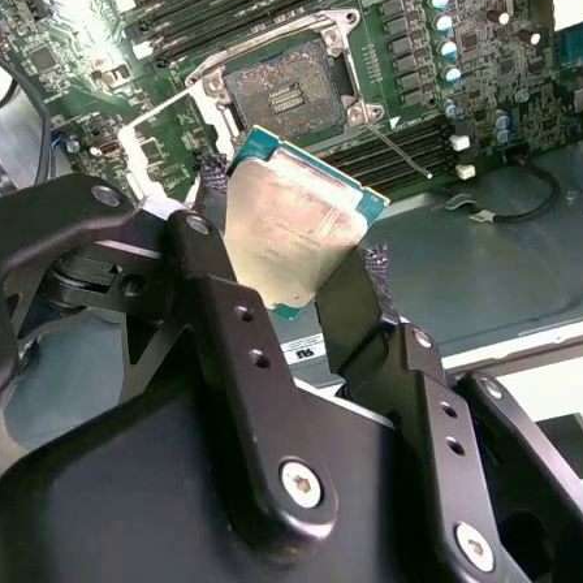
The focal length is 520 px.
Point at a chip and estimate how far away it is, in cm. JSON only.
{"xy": [286, 94], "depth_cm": 30.0}
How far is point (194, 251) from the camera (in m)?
0.102
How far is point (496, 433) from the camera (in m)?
0.102
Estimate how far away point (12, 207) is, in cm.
8.7
